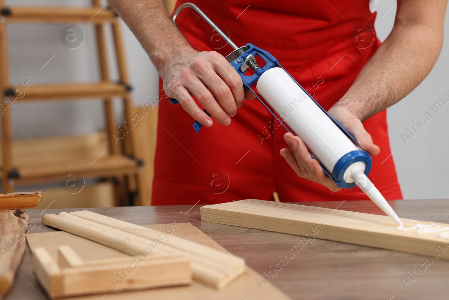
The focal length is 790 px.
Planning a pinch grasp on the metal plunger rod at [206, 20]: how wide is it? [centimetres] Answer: 0.7 centimetres
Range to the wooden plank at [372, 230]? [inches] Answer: 36.4 inches
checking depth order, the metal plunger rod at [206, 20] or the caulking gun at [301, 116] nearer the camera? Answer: The caulking gun
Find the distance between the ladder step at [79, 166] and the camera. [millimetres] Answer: 1929 millimetres
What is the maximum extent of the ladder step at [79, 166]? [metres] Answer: 0.305 metres
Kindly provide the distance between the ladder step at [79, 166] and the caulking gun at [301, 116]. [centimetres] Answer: 108.1 centimetres
